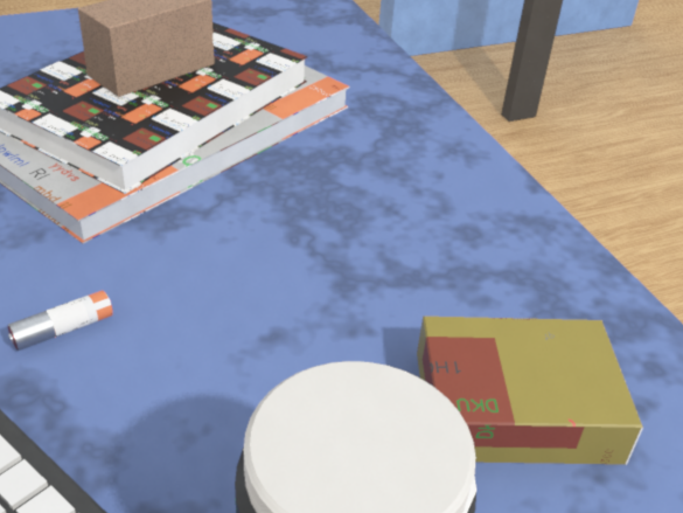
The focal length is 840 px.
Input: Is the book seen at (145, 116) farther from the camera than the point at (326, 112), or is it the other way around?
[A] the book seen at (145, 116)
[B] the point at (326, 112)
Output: [B] the point at (326, 112)
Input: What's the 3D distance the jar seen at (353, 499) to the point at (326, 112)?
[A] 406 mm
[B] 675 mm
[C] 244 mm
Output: [A] 406 mm
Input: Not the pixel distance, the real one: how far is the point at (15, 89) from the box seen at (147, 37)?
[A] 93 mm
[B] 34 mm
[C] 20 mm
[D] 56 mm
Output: [A] 93 mm
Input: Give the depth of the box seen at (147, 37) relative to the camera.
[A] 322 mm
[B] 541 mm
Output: [B] 541 mm
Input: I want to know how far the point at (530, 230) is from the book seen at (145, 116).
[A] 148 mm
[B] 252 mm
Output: [B] 252 mm
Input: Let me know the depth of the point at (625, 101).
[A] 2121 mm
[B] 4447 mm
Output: [A] 2121 mm
